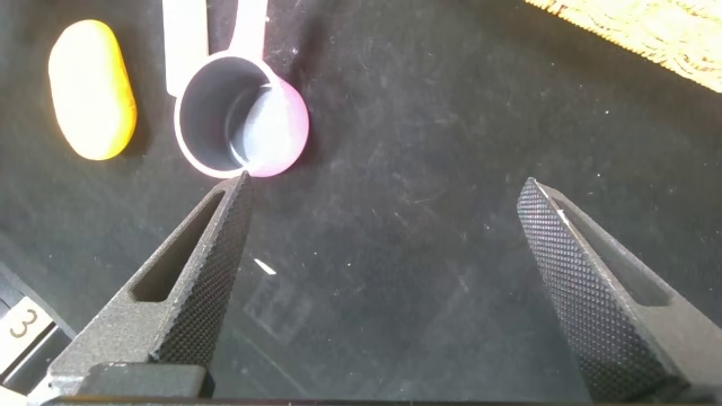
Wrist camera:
quick check: the spot at 578,236 or the spot at 226,84 closer to cam? The spot at 578,236
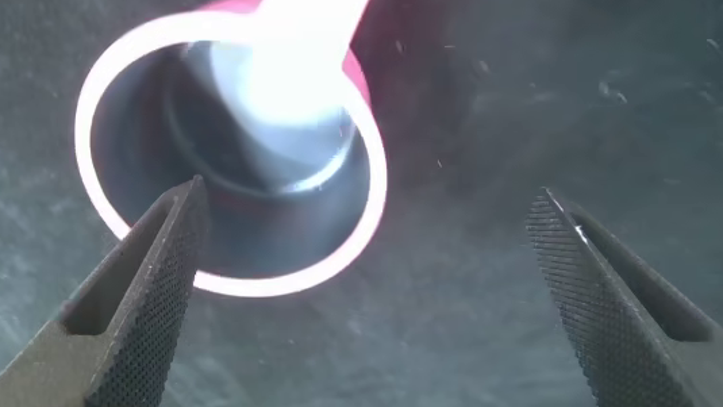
quick check: the spot at 600,62 or the spot at 120,277 closer to cam? The spot at 120,277
